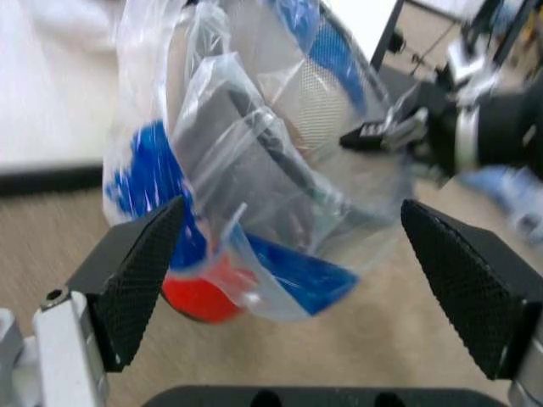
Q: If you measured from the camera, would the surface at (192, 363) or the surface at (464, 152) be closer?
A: The surface at (464, 152).
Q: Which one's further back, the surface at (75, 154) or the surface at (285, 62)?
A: The surface at (75, 154).
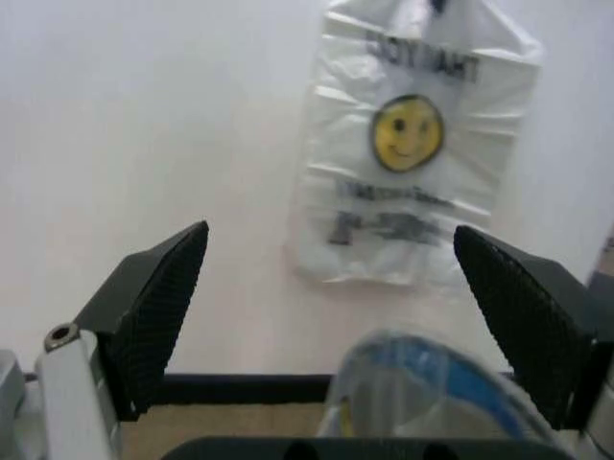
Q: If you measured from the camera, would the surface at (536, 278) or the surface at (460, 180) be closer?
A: The surface at (536, 278).
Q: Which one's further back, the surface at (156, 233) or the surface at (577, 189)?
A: The surface at (577, 189).
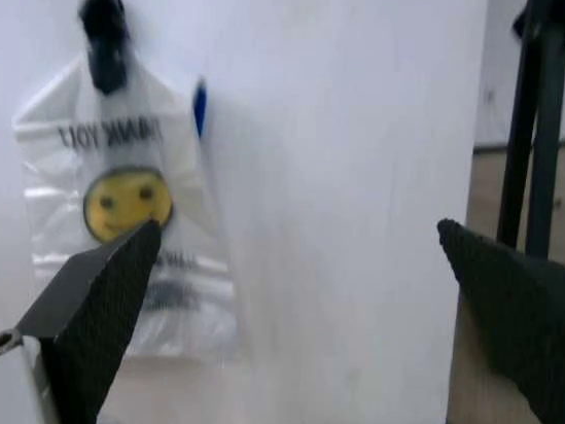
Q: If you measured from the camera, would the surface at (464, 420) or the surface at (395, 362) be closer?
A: The surface at (395, 362).
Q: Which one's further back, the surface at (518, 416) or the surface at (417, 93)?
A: The surface at (518, 416).
